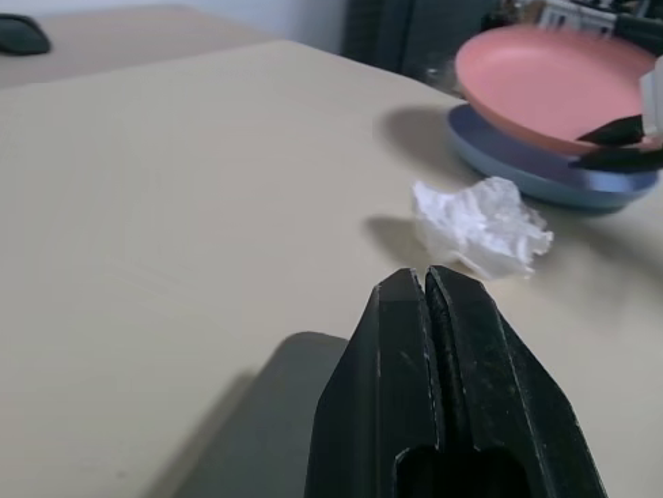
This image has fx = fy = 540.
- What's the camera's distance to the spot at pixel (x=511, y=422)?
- It's about 5.9 cm away.
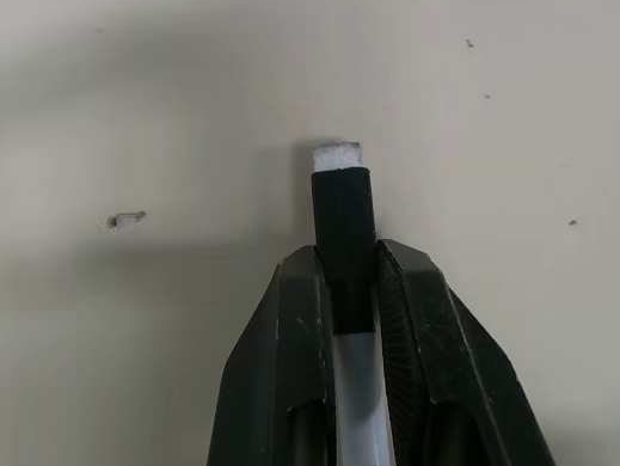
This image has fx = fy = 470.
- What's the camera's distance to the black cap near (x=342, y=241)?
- It's about 9.5 cm away.
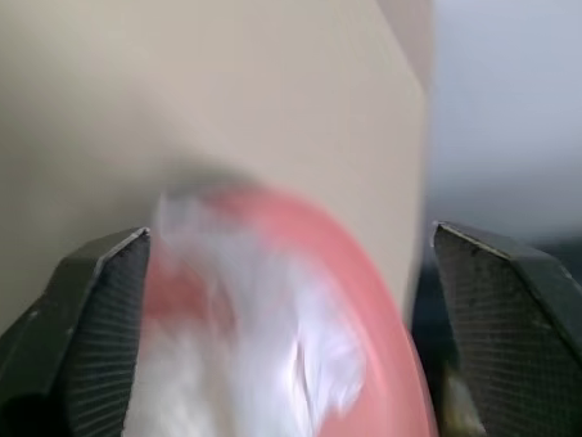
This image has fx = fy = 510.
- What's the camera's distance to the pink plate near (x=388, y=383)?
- It's about 24.6 cm away.
